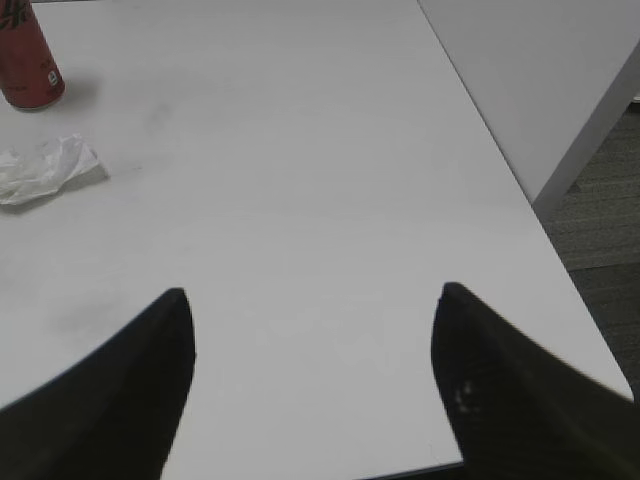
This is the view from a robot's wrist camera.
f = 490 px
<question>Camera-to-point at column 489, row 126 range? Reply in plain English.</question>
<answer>It's roughly 52.2 cm from the lens.</answer>
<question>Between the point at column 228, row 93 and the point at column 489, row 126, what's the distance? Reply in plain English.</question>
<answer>Close to 28.1 cm.</answer>
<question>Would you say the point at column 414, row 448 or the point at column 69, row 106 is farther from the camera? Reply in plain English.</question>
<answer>My answer is the point at column 69, row 106.</answer>
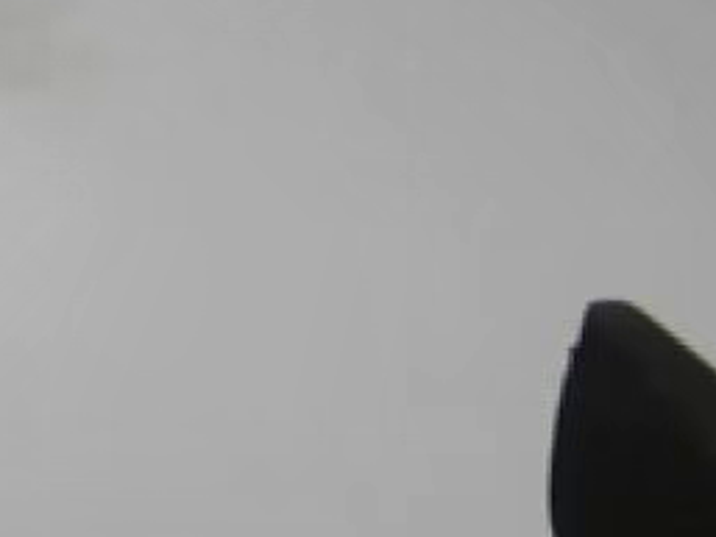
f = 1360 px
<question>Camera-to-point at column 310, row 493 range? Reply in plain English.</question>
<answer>It's roughly 32.1 cm from the lens.</answer>
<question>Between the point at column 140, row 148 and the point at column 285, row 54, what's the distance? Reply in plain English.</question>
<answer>Close to 4.6 cm.</answer>
